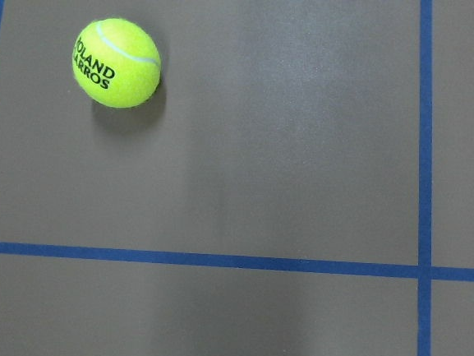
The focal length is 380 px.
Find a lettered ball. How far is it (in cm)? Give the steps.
Pixel: (116, 63)
Edges: (71, 63), (161, 63)
Apparent span = 161 - 71 = 90 px
Real span ≈ 6.8 cm
Distance = focal length · real span / apparent span = 380 · 6.8 / 90 = 28.7 cm
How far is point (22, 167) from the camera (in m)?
0.348
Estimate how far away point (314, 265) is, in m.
0.312
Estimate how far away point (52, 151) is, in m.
0.347
